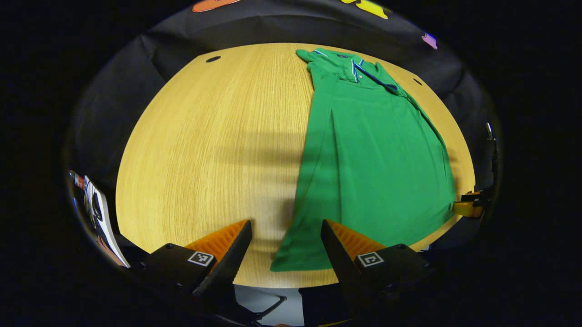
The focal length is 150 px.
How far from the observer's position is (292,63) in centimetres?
29.7

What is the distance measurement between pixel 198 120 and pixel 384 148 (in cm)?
32.4

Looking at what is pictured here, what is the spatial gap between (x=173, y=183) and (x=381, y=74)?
59.2 centimetres

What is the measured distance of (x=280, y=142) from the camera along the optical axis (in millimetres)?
200

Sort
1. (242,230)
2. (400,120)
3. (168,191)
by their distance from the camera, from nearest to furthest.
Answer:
(242,230) < (168,191) < (400,120)

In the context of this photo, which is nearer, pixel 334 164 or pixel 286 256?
pixel 286 256

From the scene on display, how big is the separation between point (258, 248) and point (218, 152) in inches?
6.19

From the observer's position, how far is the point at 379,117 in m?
0.224

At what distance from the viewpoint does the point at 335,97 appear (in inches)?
9.32

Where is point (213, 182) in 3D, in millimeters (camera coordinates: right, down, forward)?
(-104, 24, 175)

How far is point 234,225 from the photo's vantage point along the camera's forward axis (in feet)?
0.421

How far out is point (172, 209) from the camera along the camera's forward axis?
0.157 metres

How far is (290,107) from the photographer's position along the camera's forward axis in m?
0.225

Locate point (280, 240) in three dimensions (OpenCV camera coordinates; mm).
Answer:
(-12, 100, 154)

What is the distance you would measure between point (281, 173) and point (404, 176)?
0.643 ft

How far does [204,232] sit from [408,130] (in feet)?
1.325

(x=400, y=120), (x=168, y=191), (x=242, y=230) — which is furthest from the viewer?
(x=400, y=120)

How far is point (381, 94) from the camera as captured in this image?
255 millimetres

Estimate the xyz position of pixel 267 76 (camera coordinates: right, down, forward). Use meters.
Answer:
(-0.052, -0.229, 0.266)

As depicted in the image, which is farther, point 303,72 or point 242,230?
point 303,72

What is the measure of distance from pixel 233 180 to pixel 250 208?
4.7 cm

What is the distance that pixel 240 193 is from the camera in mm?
172

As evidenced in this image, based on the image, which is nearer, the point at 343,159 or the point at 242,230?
the point at 242,230
